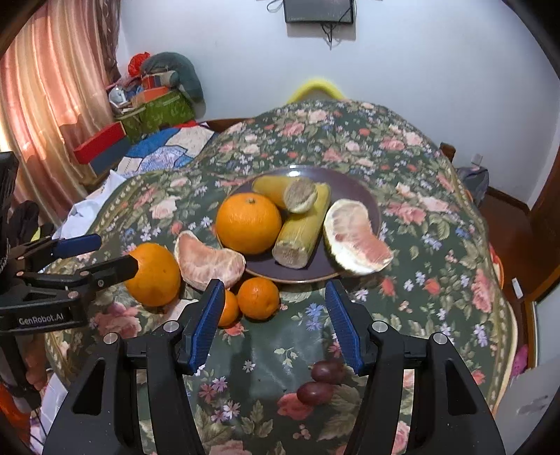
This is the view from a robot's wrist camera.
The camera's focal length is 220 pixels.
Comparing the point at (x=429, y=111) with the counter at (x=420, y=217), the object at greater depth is the point at (x=429, y=111).
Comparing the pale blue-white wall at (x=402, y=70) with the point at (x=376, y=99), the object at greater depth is the point at (x=376, y=99).
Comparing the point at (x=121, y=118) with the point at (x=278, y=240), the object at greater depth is the point at (x=121, y=118).
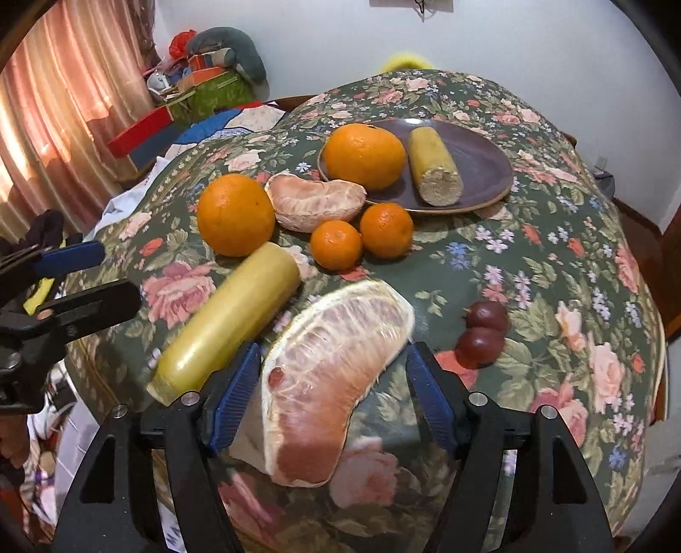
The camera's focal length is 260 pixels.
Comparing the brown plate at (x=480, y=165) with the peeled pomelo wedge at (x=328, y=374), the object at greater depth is the brown plate.
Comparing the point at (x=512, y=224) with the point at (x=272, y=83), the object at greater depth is the point at (x=272, y=83).
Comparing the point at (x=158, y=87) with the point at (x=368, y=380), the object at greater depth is the point at (x=158, y=87).
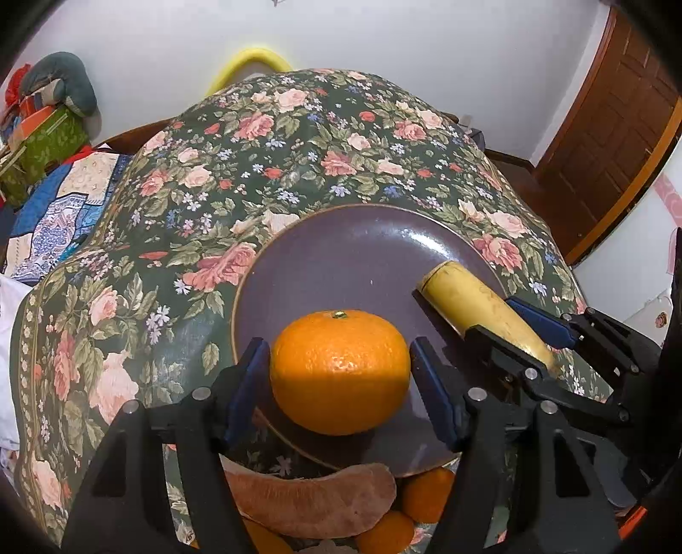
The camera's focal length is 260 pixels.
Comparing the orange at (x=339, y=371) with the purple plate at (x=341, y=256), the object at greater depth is the purple plate.
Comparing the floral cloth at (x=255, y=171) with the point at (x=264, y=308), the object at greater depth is the floral cloth at (x=255, y=171).
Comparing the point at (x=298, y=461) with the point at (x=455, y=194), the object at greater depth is the point at (x=455, y=194).
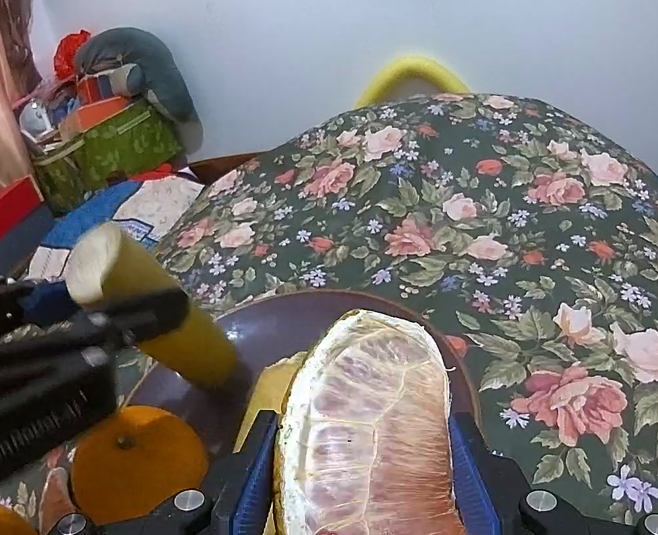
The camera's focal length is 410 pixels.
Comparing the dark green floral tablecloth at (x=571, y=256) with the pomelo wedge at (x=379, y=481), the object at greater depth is the dark green floral tablecloth.
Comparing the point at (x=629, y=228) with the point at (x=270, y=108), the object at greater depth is the point at (x=270, y=108).
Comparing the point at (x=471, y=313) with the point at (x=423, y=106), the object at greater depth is the point at (x=423, y=106).
